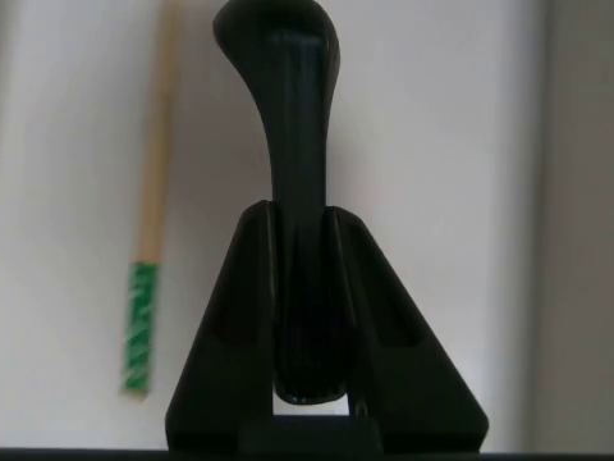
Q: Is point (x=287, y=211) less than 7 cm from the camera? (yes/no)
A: no
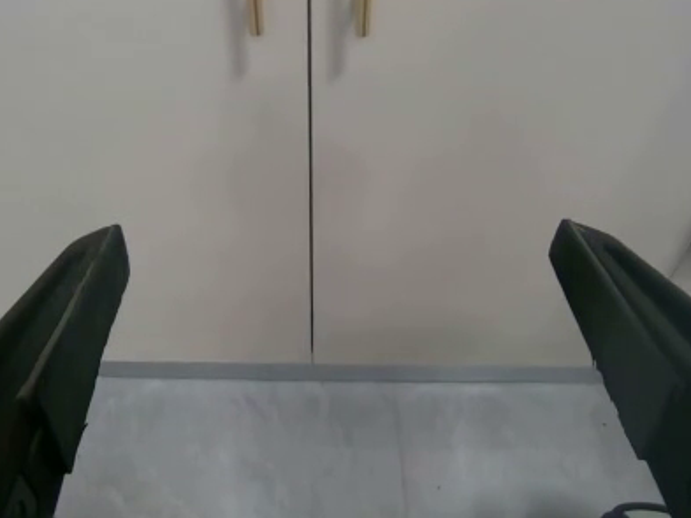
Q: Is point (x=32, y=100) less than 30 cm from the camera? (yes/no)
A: no
